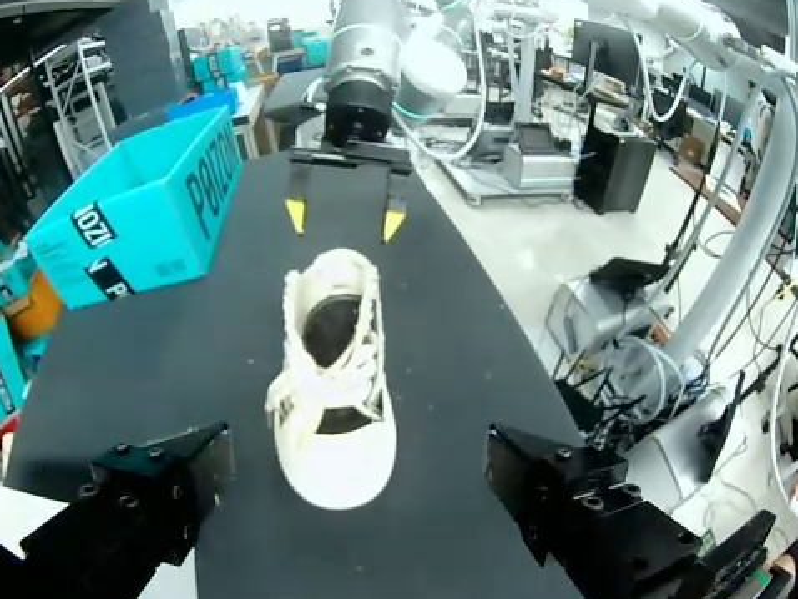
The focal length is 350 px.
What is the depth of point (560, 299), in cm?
101.8
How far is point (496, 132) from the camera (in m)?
2.043
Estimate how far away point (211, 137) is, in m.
0.516
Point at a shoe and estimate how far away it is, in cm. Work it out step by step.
Location: (326, 402)
Edges: (268, 387), (384, 374)
Size in the image = √((384 - 268)² + (387 - 374)²) = 117 px
Actual size ≈ 8.8 cm
Distance = focal length × actual size / size in the image = 350 × 8.8 / 117 = 26.3 cm
